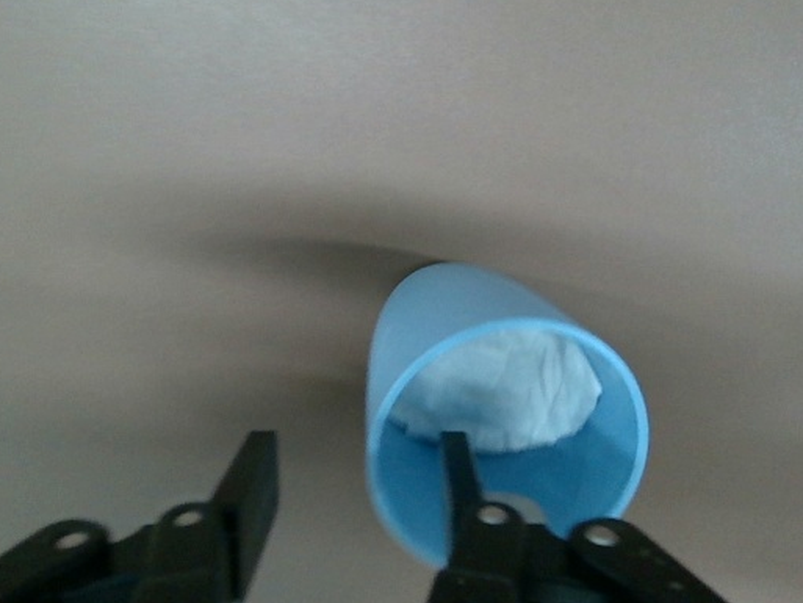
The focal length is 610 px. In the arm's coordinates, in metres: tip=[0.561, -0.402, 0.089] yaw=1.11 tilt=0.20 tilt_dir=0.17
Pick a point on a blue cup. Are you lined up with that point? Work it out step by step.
Blue cup: pixel (583, 478)
Spot straight below the gripper: (342, 324)
Gap right in the picture ≈ 0.072 m
Gap up in the picture ≈ -0.024 m
Picture right, in the arm's axes = (cos(yaw), sin(yaw)) = (cos(1.11), sin(1.11)) = (0.445, 0.896)
Picture up, in the arm's axes = (-sin(yaw), cos(yaw)) = (-0.896, 0.445)
Move = gap right × picture right + gap up × picture up = 0.072 × (0.445, 0.896) + (-0.024) × (-0.896, 0.445) = (0.054, 0.054) m
Goal = tip + move = (0.561, -0.402) + (0.054, 0.054) = (0.615, -0.348) m
Length of the move = √(0.054² + 0.054²) = 0.076 m
Lined up (within 0.02 m)? 0.076 ≥ 0.02, so no
